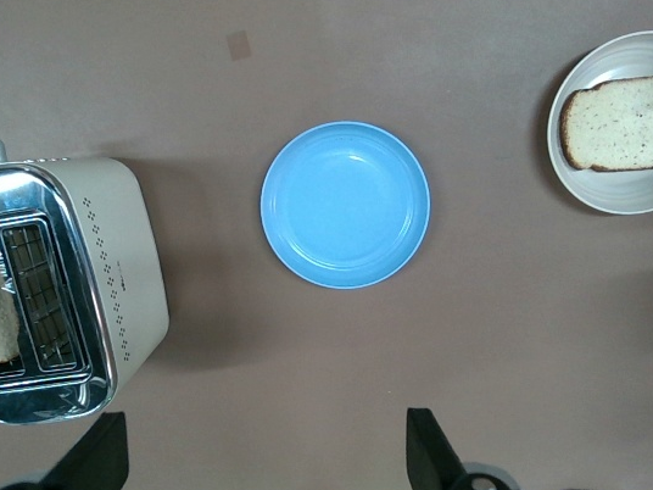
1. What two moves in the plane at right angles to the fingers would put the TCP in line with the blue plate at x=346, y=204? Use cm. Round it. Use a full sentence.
Move the gripper 7 cm to the right and 7 cm up.
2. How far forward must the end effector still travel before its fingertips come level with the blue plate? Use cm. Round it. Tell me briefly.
42 cm in the pointing direction.
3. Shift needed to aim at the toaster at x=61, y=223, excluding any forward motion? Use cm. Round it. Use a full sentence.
Move the gripper 20 cm to the left and 5 cm up.
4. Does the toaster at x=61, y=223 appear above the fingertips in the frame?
Yes.
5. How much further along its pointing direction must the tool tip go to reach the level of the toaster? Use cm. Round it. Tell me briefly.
The toaster is 26 cm ahead.
